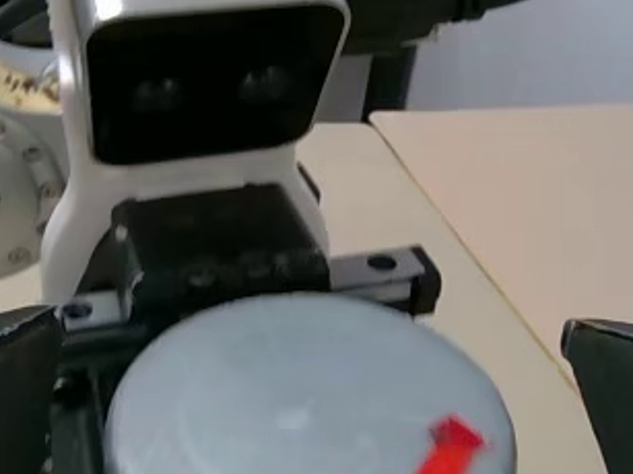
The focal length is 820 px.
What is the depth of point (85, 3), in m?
0.12
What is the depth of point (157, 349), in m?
0.10
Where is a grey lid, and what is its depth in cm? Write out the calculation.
Pixel: (271, 427)
Edge pixels: (108, 467), (514, 467)
Apparent size = 514 - 108 = 406 px
Real size ≈ 4.4 cm
Distance from the camera = focal length · real size / apparent size = 820 · 4.4 / 406 = 8.9 cm
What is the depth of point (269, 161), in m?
0.15
